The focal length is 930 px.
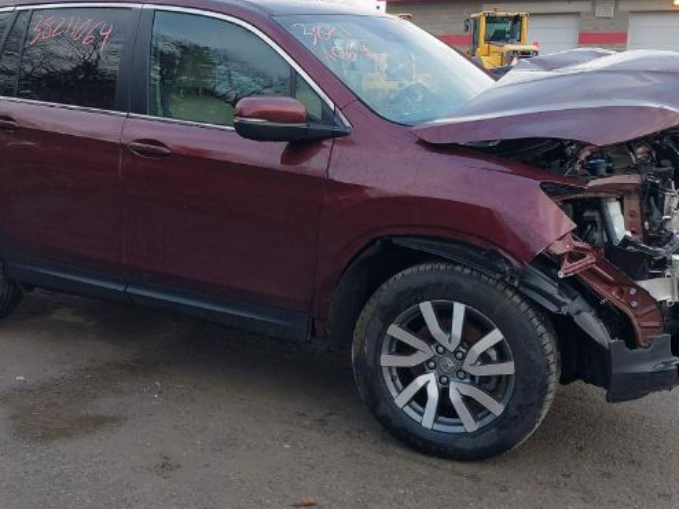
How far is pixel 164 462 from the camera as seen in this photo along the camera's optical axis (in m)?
3.96

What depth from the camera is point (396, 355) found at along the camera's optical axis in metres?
4.07

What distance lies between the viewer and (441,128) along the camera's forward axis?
394 cm

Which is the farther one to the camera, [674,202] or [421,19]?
[421,19]

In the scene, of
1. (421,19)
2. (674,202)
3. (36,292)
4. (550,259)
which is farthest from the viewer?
(421,19)

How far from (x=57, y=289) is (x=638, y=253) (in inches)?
121

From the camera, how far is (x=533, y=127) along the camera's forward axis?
12.3 ft

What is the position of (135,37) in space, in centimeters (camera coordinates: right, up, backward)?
(-106, 112, -479)

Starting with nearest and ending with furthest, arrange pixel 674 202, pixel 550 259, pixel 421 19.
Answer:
1. pixel 550 259
2. pixel 674 202
3. pixel 421 19

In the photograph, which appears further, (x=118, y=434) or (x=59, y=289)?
(x=59, y=289)

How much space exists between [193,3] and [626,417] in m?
2.95

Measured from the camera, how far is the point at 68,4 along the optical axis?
16.8ft

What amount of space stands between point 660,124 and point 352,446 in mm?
1878

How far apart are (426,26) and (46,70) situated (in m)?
33.0

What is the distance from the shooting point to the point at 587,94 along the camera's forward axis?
3.87 m

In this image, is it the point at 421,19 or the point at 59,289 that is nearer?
the point at 59,289

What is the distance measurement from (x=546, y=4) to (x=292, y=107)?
33.5m

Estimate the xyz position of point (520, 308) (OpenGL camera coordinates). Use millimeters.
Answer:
(730, -219, -3813)

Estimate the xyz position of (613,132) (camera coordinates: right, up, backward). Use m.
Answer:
(1.06, 0.47, -3.66)

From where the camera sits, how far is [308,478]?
3865mm

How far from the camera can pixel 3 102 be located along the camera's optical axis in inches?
205

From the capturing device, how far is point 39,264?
5161mm

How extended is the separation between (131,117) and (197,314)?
1.06 meters
